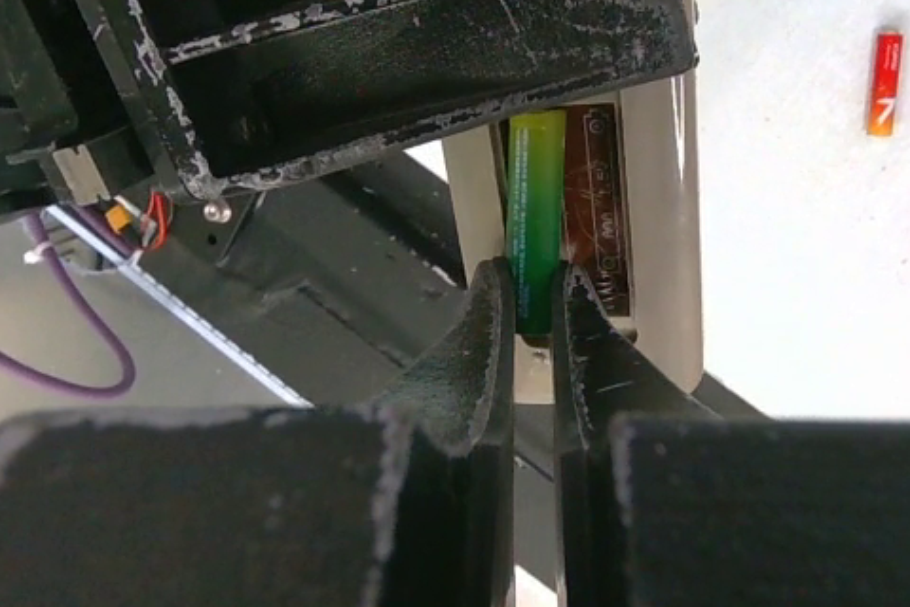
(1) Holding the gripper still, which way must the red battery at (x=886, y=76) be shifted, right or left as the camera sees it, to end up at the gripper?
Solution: left
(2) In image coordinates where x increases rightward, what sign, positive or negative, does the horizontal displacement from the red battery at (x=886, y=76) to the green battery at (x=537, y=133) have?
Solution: negative
